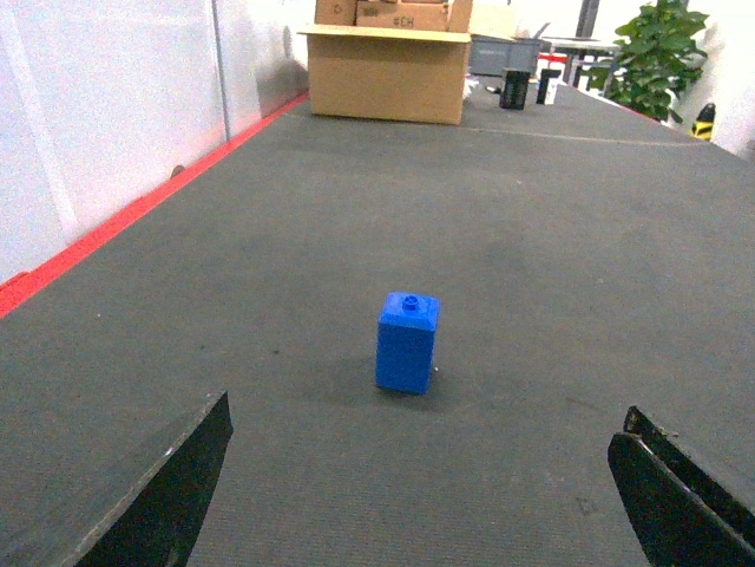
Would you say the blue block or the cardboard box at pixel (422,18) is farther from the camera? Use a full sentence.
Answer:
Of the pair the blue block and the cardboard box at pixel (422,18), the one farther out is the cardboard box.
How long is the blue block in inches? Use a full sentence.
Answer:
The length of the blue block is about 3.3 in.
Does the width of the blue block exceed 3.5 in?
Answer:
no
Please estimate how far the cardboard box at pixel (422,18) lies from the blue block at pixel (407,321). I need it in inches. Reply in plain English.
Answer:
Straight-line distance, the cardboard box at pixel (422,18) to the blue block at pixel (407,321): 48.6 in.
